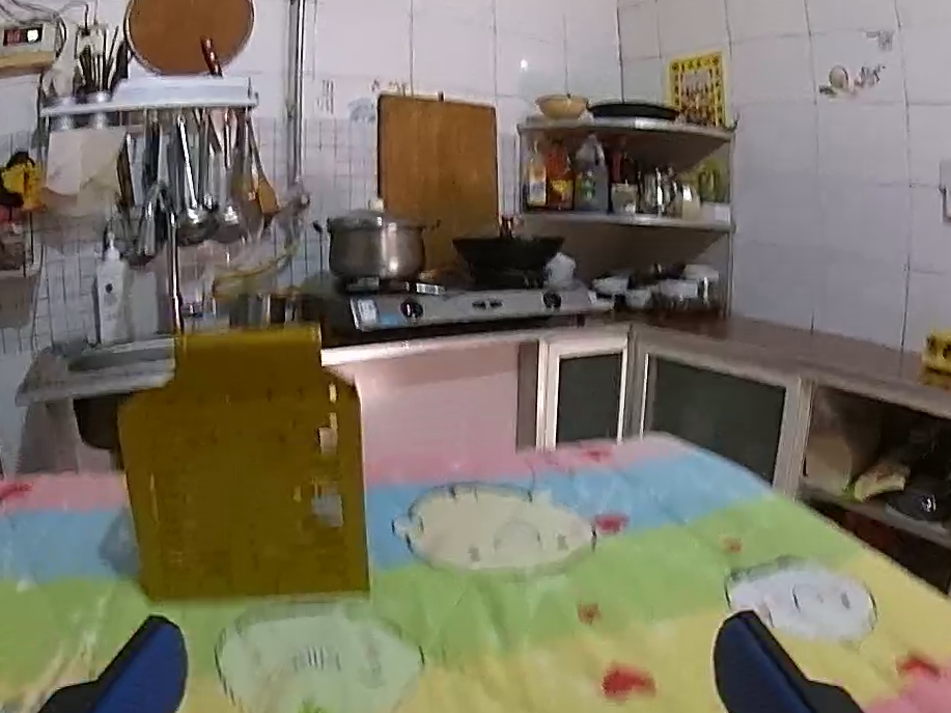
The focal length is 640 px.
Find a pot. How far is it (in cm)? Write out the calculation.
Pixel: (372, 246)
Edge pixels: (330, 244), (423, 244)
Apparent size = 423 − 330 = 93 px
Actual size ≈ 23.1 cm
Depth = focal length × actual size ÷ apparent size = 640 × 23.1 ÷ 93 = 159.0 cm
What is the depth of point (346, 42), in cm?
167.3
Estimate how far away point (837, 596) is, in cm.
33.9
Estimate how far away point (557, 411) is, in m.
1.68
